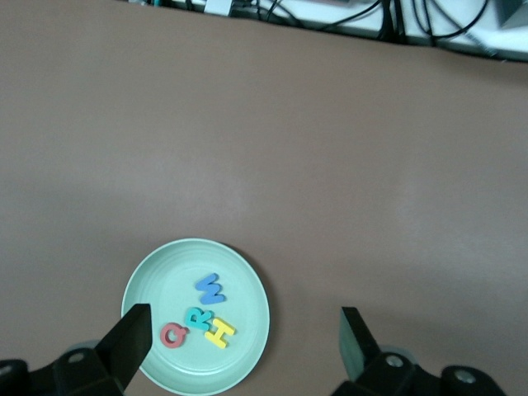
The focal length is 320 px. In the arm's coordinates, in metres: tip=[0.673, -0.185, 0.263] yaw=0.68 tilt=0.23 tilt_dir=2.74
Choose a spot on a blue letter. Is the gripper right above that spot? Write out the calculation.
Blue letter: pixel (210, 289)
Going straight down, the gripper lands at: (282, 270)
Offset right in the picture ≈ -0.094 m
Offset up in the picture ≈ -0.023 m
Picture right, in the arm's axes = (cos(yaw), sin(yaw)) = (cos(0.68), sin(0.68)) = (0.778, 0.629)
Picture up, in the arm's axes = (-sin(yaw), cos(yaw)) = (-0.629, 0.778)
Move = offset right × picture right + offset up × picture up = -0.094 × (0.778, 0.629) + (-0.023) × (-0.629, 0.778) = (-0.059, -0.077) m
Goal = tip + move = (0.673, -0.185) + (-0.059, -0.077) = (0.614, -0.262) m
Distance to move = √((-0.059)² + (-0.077)²) = 0.097 m
Lined up (within 0.02 m)? 0.097 ≥ 0.02, so no
